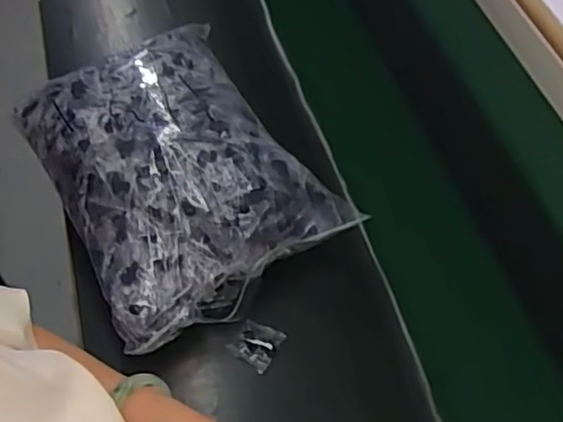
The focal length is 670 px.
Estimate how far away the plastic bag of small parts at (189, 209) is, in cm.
83.9
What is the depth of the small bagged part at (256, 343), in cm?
80.0
